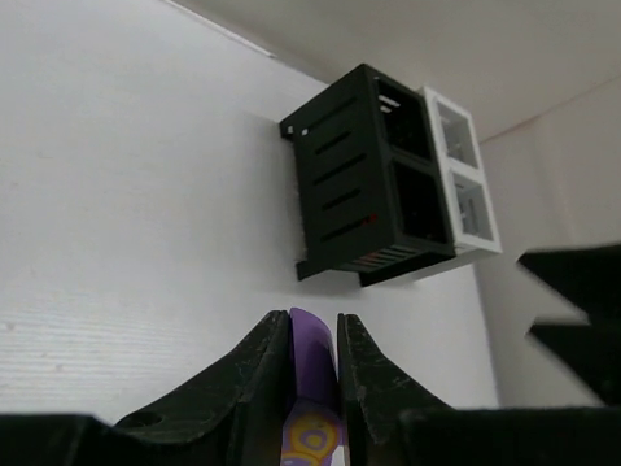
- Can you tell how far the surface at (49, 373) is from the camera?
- 34.4 cm
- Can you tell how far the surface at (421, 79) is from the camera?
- 73.4 cm
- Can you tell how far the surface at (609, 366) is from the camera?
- 27.4 cm
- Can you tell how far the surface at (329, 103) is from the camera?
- 53.2 cm
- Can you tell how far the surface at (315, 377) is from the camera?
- 12.1 cm
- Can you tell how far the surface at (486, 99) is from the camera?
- 78.5 cm
